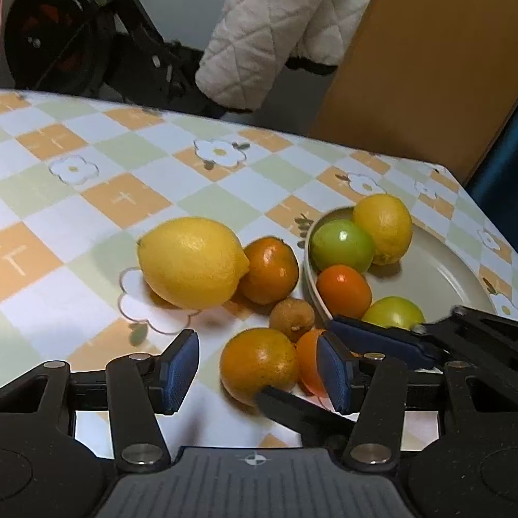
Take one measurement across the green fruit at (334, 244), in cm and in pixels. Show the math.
Real size ≈ 5.0 cm
Opposite edges: (310, 243), (374, 247)
Apparent size = sqrt((374 - 310)^2 + (247 - 243)^2) = 64 px
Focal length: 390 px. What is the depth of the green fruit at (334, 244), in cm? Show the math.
Depth = focal length * real size / apparent size = 390 * 5.0 / 64 = 30.5 cm
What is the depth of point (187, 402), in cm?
19.9
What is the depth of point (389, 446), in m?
0.062
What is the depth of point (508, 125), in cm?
56.7
